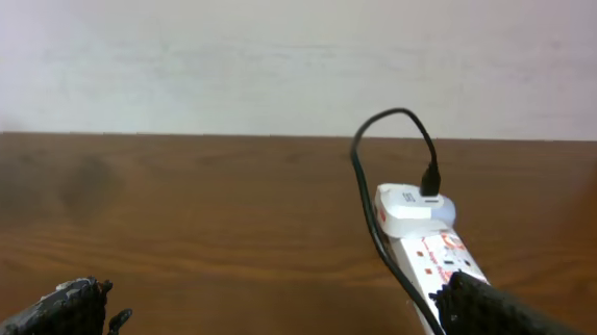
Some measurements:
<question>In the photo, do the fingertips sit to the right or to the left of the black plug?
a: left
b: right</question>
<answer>a</answer>
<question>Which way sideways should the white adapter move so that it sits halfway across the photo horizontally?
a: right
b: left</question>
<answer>b</answer>
